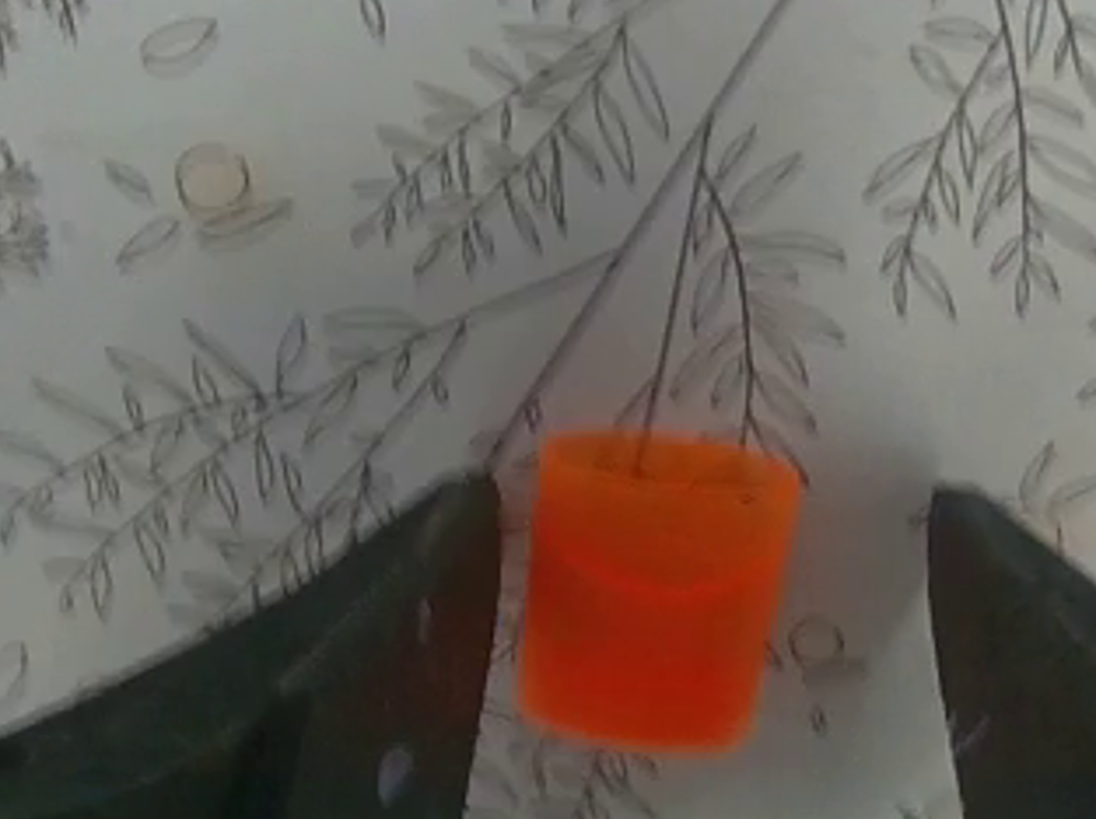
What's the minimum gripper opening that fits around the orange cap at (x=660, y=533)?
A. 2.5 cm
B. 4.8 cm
A. 2.5 cm
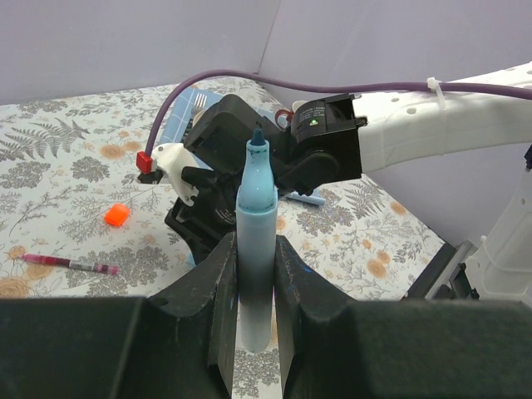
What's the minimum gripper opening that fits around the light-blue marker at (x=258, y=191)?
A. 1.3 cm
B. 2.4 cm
A. 1.3 cm
